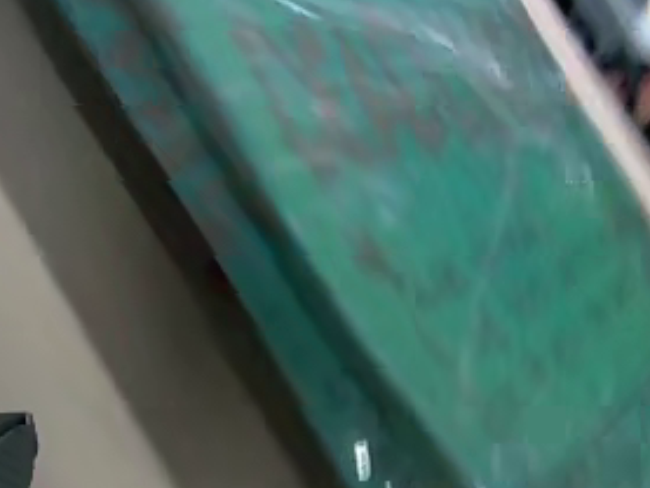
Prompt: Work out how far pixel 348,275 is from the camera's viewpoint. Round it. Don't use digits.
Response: seventeen centimetres

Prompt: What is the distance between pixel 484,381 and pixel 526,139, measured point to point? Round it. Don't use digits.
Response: ten centimetres

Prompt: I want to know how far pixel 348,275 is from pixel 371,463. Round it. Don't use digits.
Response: three centimetres

